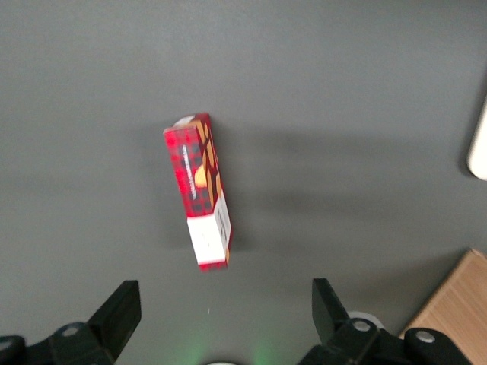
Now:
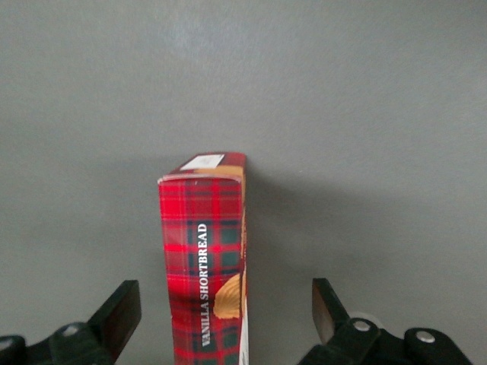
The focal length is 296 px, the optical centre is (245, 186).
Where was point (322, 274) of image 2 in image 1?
[263, 173]
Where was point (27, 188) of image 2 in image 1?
[99, 147]
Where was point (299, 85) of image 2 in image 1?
[230, 69]
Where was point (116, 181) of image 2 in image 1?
[144, 136]
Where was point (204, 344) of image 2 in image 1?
[194, 197]
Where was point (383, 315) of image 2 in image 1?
[302, 192]
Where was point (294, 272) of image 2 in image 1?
[248, 173]
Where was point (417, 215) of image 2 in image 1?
[310, 132]
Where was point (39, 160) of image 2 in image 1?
[102, 131]
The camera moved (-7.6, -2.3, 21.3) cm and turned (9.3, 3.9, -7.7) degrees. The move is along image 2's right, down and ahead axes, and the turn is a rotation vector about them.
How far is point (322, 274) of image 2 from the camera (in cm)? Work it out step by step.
Match in image 1: (263, 173)
Lens distortion: small
Without the rotation = (263, 173) rotated by (-9.3, -3.9, 7.7) degrees = (241, 222)
Parallax in x = 241 - 322 = -81 px
Pixels from centre = 241 - 245 = -4 px
Depth = (focal length * move right - pixels from centre * move ahead) / parallax = (296 * (-7.6) - (-4) * 21.3) / (-81) = (-2249.6 - (-85.2)) / (-81) = -2164.4 / (-81) = 26.7 cm
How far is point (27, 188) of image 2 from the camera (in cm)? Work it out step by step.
Match in image 1: (99, 147)
Lens distortion: small
Without the rotation = (99, 147) rotated by (-9.3, -3.9, 7.7) degrees = (79, 174)
Parallax in x = 79 - 27 = 52 px
Pixels from centre = 79 - 245 = -166 px
Depth = (focal length * move right - pixels from centre * move ahead) / parallax = (296 * (-7.6) - (-166) * 21.3) / 52 = (-2249.6 - (-3535.8)) / 52 = 1286.2 / 52 = 24.7 cm
